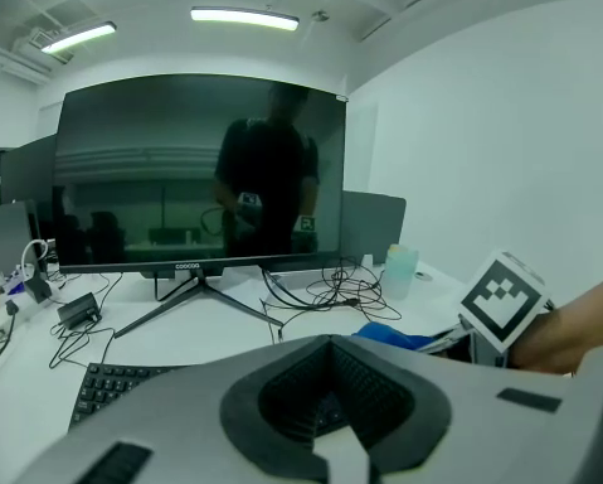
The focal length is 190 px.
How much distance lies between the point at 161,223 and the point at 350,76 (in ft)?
11.13

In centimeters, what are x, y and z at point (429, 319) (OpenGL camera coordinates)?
(29.9, -18.7, -36.7)

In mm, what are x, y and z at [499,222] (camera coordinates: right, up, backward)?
(1144, 120, -757)

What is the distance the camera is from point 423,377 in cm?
5.4

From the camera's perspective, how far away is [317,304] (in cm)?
40.0

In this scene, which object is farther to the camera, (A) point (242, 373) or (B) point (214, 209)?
(B) point (214, 209)

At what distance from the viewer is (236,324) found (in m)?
0.35

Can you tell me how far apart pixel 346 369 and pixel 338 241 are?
342 millimetres

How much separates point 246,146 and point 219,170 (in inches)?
2.48

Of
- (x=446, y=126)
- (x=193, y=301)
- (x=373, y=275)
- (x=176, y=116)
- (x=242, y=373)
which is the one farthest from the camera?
(x=446, y=126)

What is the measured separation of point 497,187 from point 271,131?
129.0 cm

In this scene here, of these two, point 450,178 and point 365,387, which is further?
point 450,178

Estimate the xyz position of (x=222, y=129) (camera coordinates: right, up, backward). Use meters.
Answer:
(-0.145, 0.197, -0.303)

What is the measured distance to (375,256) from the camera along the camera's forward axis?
61.0 centimetres

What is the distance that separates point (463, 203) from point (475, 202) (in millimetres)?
85

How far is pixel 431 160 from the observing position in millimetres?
1227

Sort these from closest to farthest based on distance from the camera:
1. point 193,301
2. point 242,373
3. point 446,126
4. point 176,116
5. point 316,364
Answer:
point 242,373, point 316,364, point 176,116, point 193,301, point 446,126

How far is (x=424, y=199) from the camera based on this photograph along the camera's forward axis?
1.31 m

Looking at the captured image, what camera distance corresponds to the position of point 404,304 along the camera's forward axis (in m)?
0.43

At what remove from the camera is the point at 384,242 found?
0.60 m

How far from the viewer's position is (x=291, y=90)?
1.053ft

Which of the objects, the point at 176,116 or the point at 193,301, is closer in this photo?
the point at 176,116

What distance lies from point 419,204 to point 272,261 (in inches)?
57.42
